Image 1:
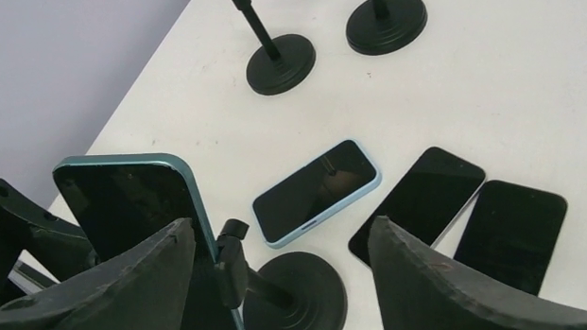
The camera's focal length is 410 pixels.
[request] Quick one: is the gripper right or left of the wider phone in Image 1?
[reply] right
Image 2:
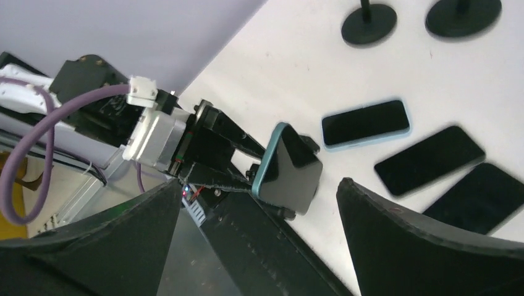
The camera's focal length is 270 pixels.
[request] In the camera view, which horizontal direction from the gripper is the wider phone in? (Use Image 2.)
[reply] right
